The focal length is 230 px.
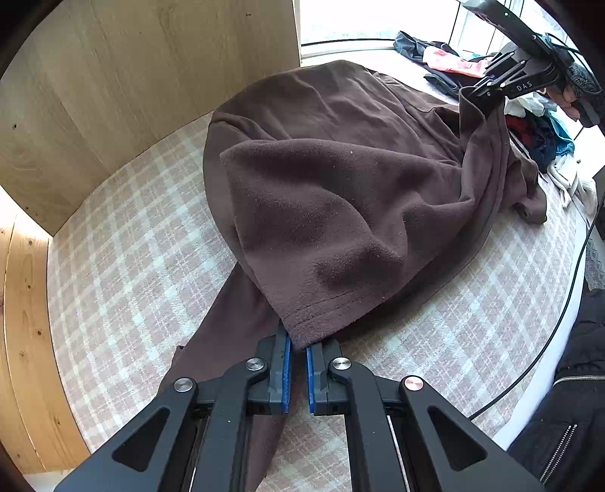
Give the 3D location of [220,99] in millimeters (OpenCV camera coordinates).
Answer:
(-113, -228, 268)

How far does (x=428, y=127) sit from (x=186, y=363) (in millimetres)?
393

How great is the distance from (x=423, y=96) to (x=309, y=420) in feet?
1.697

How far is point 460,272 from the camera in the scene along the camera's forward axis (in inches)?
8.13

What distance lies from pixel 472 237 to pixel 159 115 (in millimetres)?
410

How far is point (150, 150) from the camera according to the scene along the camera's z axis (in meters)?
0.281

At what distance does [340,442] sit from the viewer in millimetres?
153

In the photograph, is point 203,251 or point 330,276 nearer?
point 330,276

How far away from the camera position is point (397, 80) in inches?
13.44

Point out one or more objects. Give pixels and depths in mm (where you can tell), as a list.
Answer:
- wooden panel (144, 76)
- checked cloth (125, 257): 221 mm
- brown fleece garment (340, 182): 151 mm

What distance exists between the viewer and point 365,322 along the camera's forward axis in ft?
0.616

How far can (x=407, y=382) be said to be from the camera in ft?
0.216

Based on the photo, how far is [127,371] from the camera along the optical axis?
175mm

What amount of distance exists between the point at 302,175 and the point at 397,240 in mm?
77

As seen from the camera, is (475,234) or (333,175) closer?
(333,175)

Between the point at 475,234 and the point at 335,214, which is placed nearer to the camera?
the point at 335,214

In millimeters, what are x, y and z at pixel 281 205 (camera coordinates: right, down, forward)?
(-10, -30, 132)

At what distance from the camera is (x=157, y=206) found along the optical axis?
245 mm
